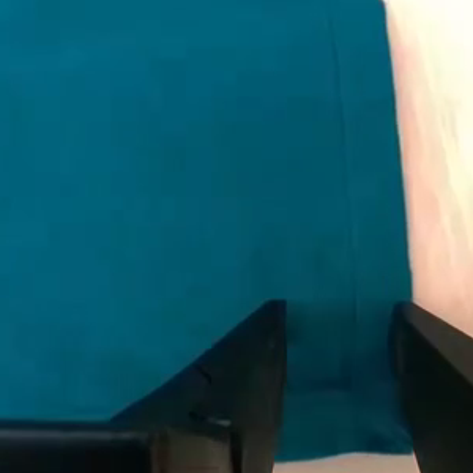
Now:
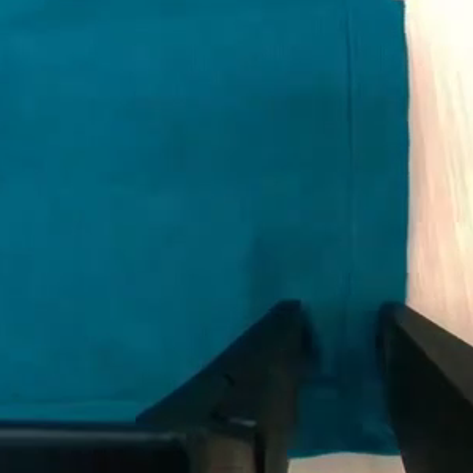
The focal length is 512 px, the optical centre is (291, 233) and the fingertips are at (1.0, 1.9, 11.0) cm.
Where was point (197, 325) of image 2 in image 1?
[193, 332]
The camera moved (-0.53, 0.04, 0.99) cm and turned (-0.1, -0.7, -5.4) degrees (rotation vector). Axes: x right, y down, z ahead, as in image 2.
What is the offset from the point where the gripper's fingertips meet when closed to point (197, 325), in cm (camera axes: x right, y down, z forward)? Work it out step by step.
Match in image 1: (193, 332)
Lens distortion: small
Corrected for the turn = (193, 332) rotated by (0.1, 0.7, 5.4) degrees = (191, 322)
Disparity in x = 191 - 197 = -6 px, too small to triangulate
Depth ≈ 10.6 cm
Right of the camera = (x - centre x) × depth / focal length = (197 - 291) × 10.6 / 512 = -1.9 cm
Down from the camera = (y - centre y) × depth / focal length = (325 - 233) × 10.6 / 512 = 1.9 cm
From the fingertips = (right, down, depth) - fingertips = (-1.9, 1.9, 10.6) - (1.0, 1.9, 11.0) = (-2.9, 0.0, -0.4) cm
Would closing now pinch that exact spot? maybe
